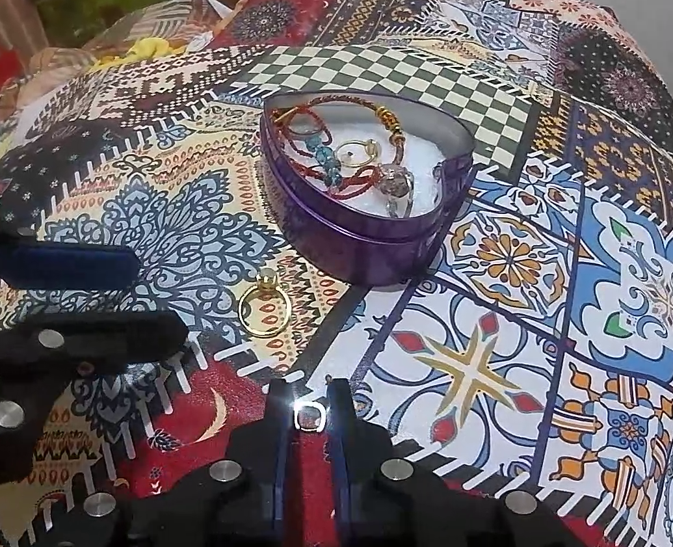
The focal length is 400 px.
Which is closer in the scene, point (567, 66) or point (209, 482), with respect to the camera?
point (209, 482)

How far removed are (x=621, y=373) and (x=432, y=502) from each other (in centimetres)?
11.5

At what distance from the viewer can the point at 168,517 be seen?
5.8 centimetres

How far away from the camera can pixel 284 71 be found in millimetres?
267

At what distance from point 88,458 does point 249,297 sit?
83mm

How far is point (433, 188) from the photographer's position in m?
0.159

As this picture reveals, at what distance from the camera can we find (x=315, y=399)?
0.394 feet

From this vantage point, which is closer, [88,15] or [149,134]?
[149,134]

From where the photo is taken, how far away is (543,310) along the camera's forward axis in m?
0.153

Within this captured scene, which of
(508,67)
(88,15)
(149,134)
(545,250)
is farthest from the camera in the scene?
(88,15)

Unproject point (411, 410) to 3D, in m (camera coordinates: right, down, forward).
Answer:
(0.024, 0.042, 0.118)

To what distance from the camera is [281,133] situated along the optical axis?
0.171 metres

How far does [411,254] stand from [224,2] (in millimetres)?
1052

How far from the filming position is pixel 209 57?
0.295 metres

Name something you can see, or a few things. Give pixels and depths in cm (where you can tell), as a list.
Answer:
- open purple heart-shaped metal tin (367, 188): 15.7 cm
- small silver ring (308, 417)
- small stone (266, 283): 15.0 cm

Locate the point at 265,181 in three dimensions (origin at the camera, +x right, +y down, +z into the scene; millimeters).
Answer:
(-32, -42, 180)

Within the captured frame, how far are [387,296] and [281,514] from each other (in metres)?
0.096

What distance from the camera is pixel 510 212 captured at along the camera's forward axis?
7.57 inches
